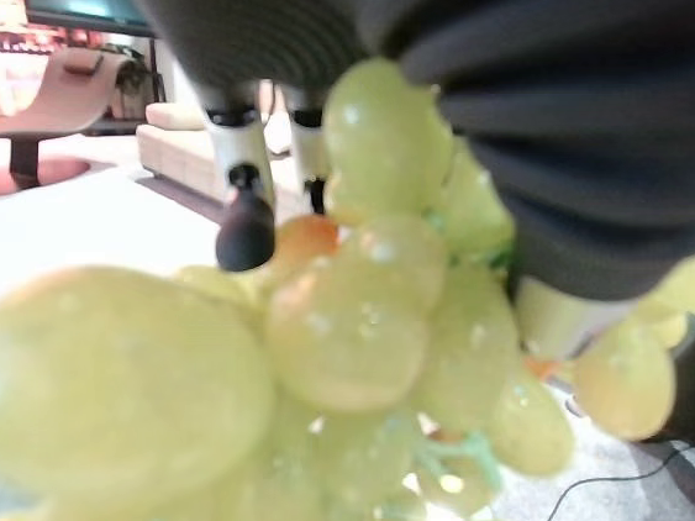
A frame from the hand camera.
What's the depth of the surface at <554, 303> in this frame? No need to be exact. I'd say 8 cm.
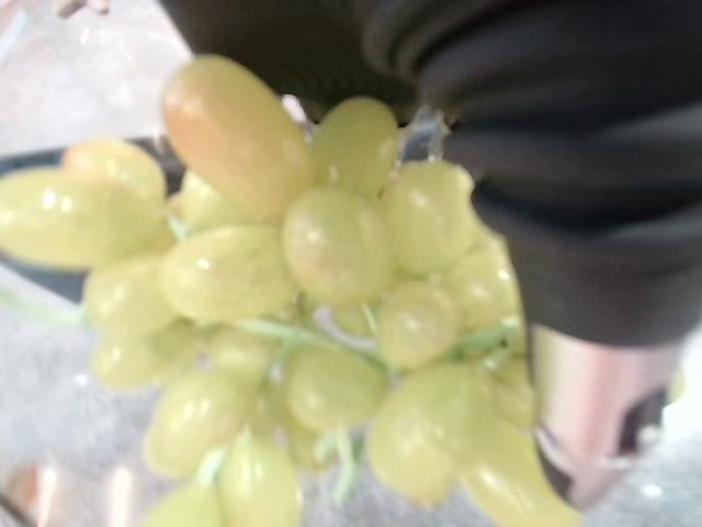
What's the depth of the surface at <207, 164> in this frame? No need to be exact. I'd say 8 cm.
